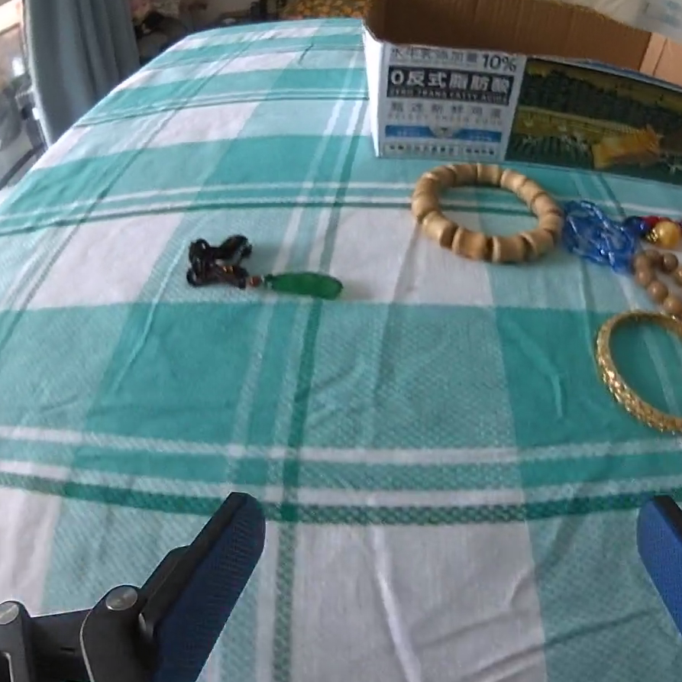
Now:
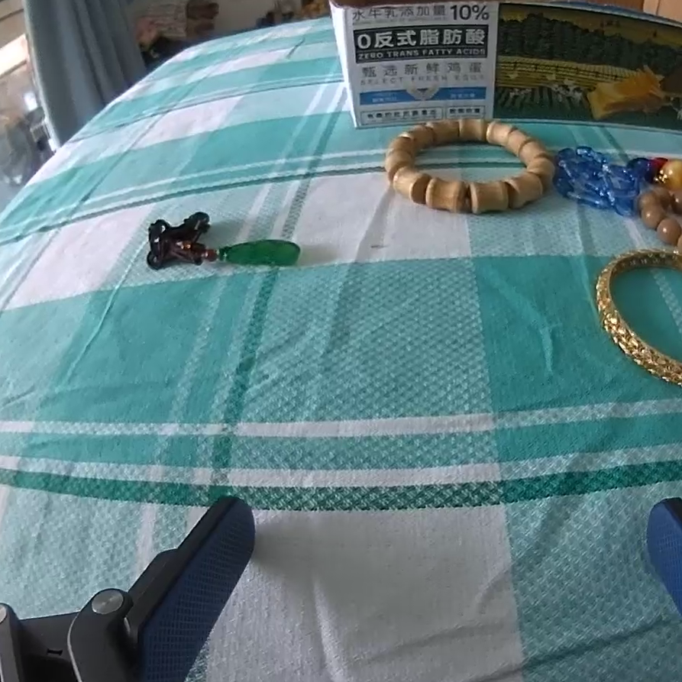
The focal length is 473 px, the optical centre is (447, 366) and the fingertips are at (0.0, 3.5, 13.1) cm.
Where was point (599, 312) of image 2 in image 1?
[598, 365]
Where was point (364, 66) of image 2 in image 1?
[394, 100]
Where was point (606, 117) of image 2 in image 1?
[606, 167]
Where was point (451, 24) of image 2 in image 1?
[480, 72]
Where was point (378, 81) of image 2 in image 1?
[404, 116]
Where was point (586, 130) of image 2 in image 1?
[586, 179]
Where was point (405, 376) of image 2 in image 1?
[445, 413]
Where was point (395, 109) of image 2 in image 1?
[417, 143]
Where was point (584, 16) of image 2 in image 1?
[602, 77]
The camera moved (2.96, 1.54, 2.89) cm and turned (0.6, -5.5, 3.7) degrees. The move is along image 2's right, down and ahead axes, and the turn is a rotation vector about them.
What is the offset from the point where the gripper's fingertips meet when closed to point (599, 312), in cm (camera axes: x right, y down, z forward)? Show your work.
Same point in image 1: (598, 365)
Lens distortion: small
Without the rotation = (598, 365) rotated by (-0.6, 5.5, -3.7) degrees = (649, 358)
Shift in x = 649 - 599 = 50 px
Pixels from centre = 649 - 447 = 202 px
Depth = (focal length * move right - pixels from centre * move ahead) / shift = (473 * 2.96 - 202 * 2.89) / 50 = (1400.08 - 583.78) / 50 = 816.3 / 50 = 16.3 cm
Right of the camera: about 5.5 cm
Down from the camera: about -1.9 cm
From the fingertips = (right, down, depth) - fingertips = (5.5, -1.9, 16.3) - (0.0, 3.5, 13.1) = (5.5, -5.4, 3.2) cm
Would closing now pinch that exact spot? no
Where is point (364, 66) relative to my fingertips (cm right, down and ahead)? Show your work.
Same point in image 1: (394, 100)
Lens distortion: too large to triangulate
Estimated depth: about 22.9 cm
Right of the camera: about -4.8 cm
Down from the camera: about -17.3 cm
From the fingertips = (right, down, depth) - fingertips = (-4.8, -17.3, 22.9) - (0.0, 3.5, 13.1) = (-4.8, -20.8, 9.8) cm
Would closing now pinch that exact spot? no
